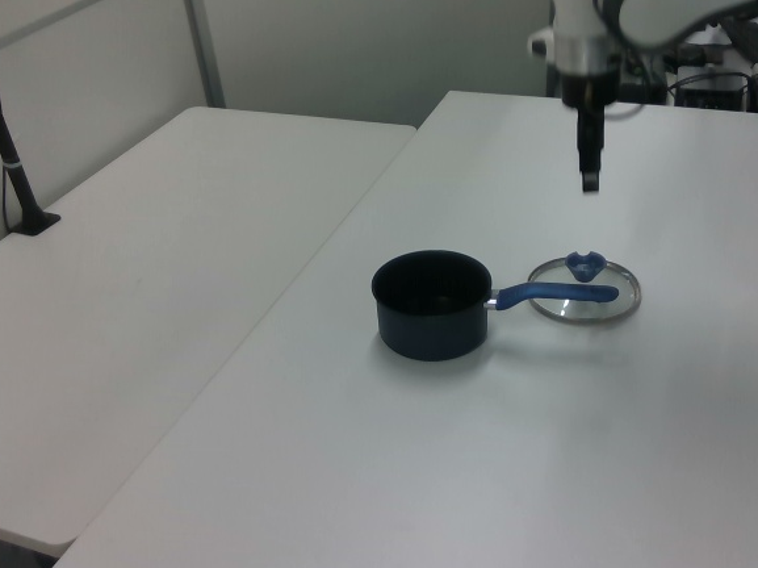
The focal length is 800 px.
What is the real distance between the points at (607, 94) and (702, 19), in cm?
19.2
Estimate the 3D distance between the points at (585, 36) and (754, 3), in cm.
20.4
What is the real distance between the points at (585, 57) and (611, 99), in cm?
7.6
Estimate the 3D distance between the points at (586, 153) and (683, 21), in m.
0.226
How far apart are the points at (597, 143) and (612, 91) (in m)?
0.069
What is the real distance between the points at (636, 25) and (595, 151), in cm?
20.6
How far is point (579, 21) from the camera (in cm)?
95.5
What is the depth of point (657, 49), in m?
0.868
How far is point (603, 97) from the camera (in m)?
1.018
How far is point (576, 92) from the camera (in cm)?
102.0
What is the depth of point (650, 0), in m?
0.828
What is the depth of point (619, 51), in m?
0.986
